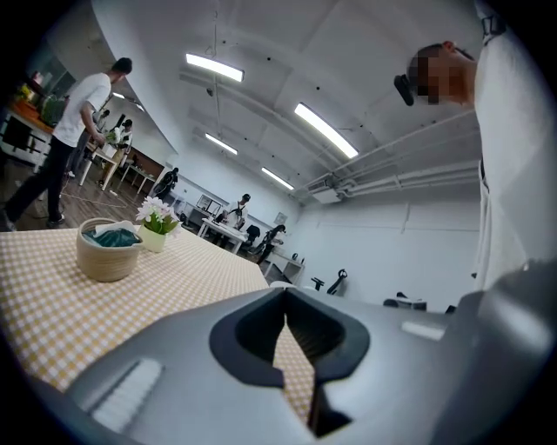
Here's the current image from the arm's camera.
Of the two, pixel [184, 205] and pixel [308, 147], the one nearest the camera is pixel [308, 147].
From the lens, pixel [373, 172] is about 2.65 m away.
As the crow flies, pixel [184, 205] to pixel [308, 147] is 4.31 m.
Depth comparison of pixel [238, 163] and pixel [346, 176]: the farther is pixel [238, 163].
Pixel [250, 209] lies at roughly 5.02 m from the camera.
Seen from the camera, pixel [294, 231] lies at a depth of 5.41 m.
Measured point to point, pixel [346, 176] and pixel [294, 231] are 3.06 m apart.
